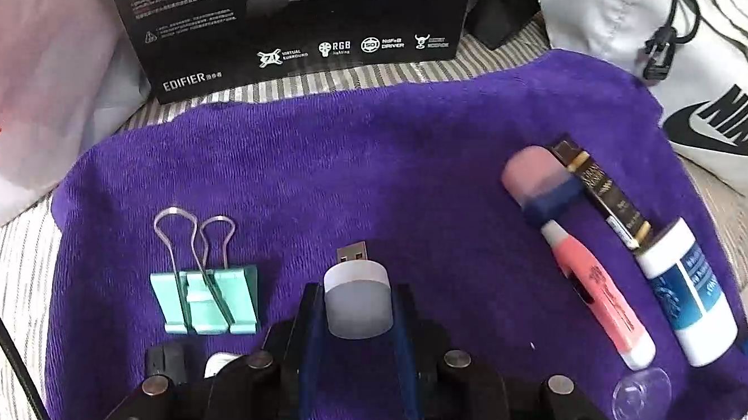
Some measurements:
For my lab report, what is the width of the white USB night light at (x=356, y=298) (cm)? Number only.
2.3

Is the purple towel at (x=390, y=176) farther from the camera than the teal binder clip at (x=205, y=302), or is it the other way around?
purple towel

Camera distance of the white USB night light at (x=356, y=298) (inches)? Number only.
4.4

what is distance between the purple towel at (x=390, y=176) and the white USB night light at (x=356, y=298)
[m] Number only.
0.070

